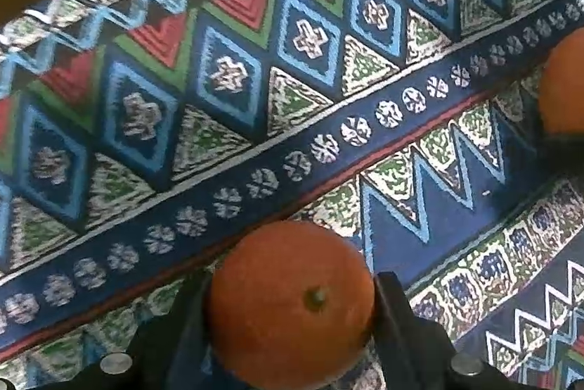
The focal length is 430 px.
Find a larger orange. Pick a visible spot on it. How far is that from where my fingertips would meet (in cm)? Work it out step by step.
Where the fingertips would meet: at (287, 282), depth: about 13.1 cm
Larger orange: at (289, 310), depth: about 9.0 cm
Forward = object depth - fingertip depth = 9.0 - 13.1 = -4.1 cm
Right of the fingertips: about 0.0 cm
Down from the fingertips: about -0.5 cm
Distance = sqrt(forward^2 + right^2 + down^2) = sqrt((-4.1)^2 + 0.0^2 + (-0.5)^2) = 4.1 cm
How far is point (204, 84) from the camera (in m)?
0.152
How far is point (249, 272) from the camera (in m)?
0.095
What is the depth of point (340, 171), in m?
0.160
